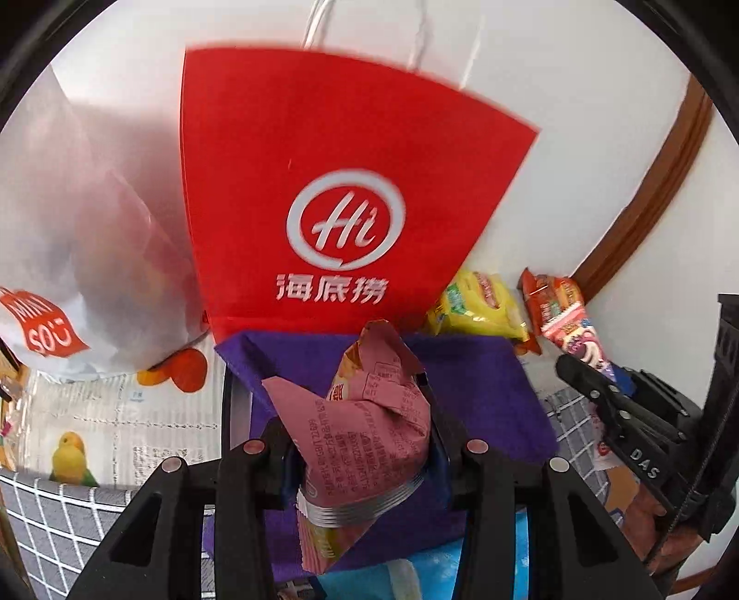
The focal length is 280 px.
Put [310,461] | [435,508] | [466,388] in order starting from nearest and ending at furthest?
[310,461] → [435,508] → [466,388]

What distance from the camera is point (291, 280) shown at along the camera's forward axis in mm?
225

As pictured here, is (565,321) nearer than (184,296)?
Yes

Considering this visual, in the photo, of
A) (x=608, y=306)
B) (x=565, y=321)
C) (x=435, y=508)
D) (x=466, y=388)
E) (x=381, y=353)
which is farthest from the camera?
(x=608, y=306)

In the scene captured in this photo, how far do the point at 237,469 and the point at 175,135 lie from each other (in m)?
0.271

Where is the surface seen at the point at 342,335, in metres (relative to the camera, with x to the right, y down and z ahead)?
(-0.022, 0.014, 0.282)

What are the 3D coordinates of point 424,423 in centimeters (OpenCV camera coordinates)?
(2.0, 3.4, 8.9)

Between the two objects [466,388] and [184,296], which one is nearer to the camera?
[184,296]

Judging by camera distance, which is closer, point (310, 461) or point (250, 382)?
point (310, 461)

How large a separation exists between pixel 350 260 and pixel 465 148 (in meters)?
0.122

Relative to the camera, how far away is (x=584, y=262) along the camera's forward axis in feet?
1.600

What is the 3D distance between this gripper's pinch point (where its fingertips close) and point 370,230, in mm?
123

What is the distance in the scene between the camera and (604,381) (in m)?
0.126

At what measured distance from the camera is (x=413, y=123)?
0.138m

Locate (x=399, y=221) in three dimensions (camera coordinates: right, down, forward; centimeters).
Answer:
(2.6, -7.3, 19.8)

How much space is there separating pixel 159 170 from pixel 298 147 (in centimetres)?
17.3

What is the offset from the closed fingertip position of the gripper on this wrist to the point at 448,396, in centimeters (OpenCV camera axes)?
(9.5, 5.1, 17.2)

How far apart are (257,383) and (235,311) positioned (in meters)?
0.067

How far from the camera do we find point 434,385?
30.7 centimetres

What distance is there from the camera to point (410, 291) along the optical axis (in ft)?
0.859

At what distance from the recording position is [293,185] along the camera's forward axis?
0.523 feet

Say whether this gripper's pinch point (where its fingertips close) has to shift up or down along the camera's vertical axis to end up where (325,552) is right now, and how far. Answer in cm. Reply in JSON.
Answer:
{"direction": "down", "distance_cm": 5.4}

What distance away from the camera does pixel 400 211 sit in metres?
0.192

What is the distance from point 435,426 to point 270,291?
183mm

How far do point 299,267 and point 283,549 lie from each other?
0.737ft

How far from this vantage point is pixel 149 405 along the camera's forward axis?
208mm

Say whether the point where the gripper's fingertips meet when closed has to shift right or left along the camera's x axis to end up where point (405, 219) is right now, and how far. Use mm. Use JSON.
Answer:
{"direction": "right", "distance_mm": 31}
